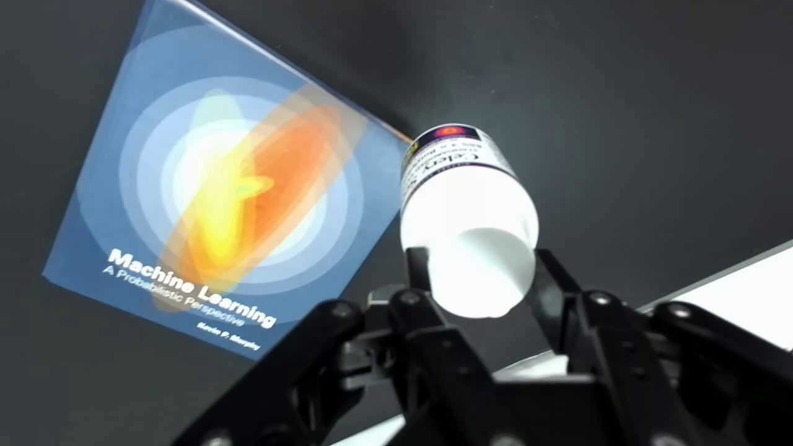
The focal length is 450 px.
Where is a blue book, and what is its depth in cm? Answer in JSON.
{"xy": [235, 202], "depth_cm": 33.5}
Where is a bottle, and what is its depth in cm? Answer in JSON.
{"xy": [469, 212], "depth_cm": 15.6}
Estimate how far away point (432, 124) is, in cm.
36.6
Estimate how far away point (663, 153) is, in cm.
39.9
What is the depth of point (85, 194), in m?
0.323
